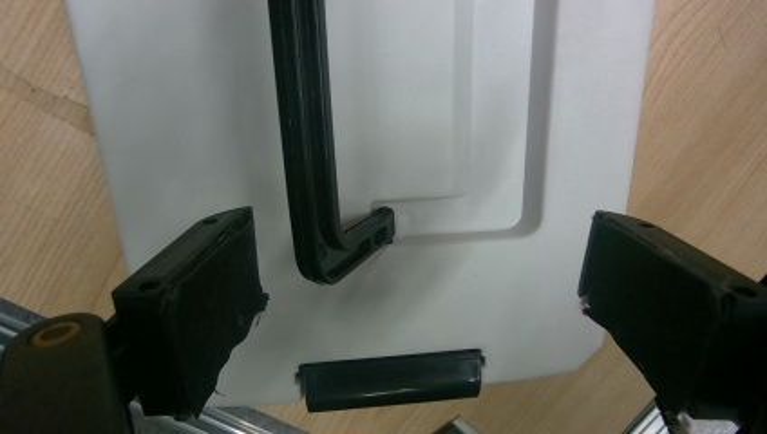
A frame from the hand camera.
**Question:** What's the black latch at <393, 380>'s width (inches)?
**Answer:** 0.7 inches

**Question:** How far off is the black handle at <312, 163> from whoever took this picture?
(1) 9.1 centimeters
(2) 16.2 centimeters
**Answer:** (1)

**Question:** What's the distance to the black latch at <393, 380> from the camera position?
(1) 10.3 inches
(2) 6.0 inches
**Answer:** (2)

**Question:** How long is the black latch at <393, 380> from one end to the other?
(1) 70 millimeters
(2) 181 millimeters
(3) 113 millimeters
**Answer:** (1)

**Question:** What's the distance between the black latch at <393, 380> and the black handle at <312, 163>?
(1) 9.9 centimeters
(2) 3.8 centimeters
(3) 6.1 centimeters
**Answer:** (1)

